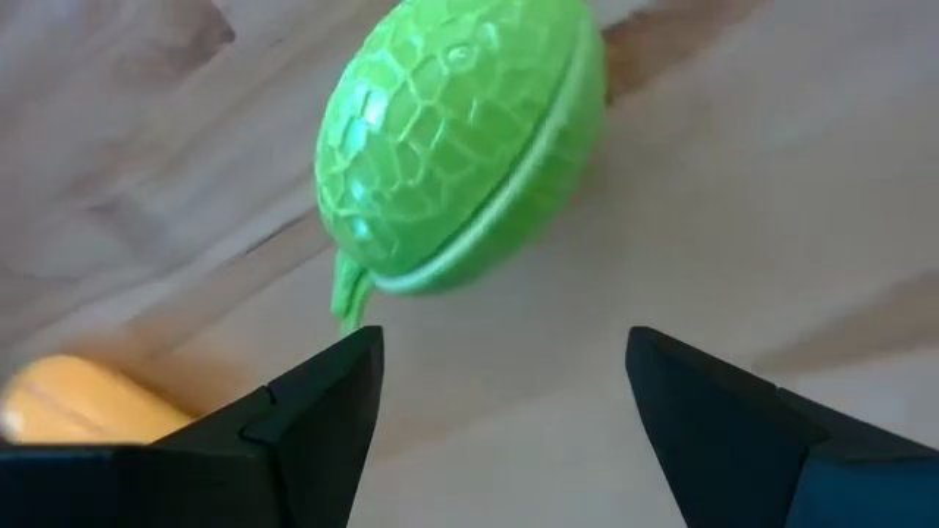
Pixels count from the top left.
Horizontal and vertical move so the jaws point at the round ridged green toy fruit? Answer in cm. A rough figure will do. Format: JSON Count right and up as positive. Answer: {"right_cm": -1, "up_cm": 5}
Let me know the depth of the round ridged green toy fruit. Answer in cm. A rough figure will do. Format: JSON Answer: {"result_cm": 8}
